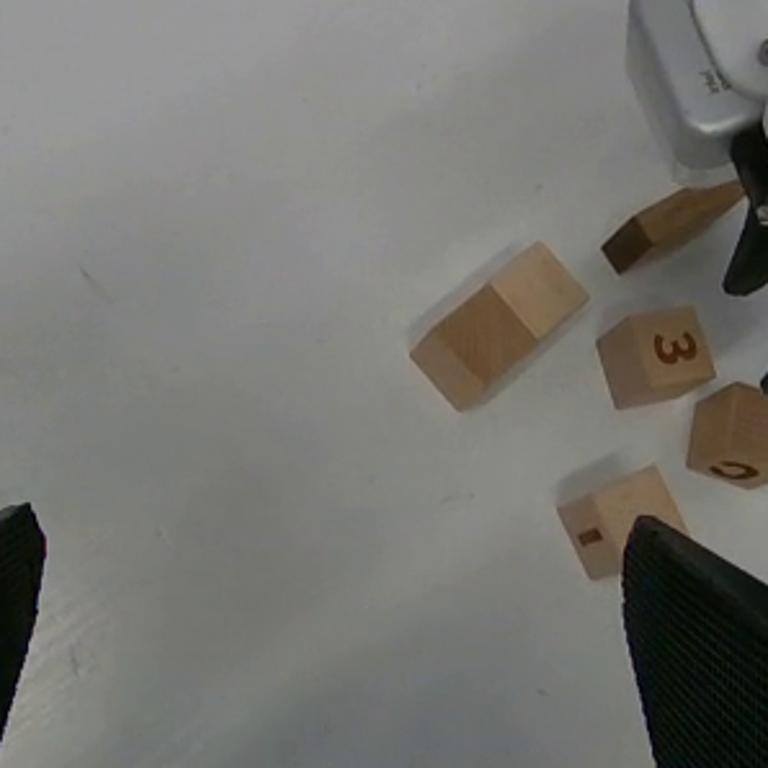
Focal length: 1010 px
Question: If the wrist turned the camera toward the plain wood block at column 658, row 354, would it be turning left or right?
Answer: Right

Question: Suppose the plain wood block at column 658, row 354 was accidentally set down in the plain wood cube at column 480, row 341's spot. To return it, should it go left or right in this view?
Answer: Right

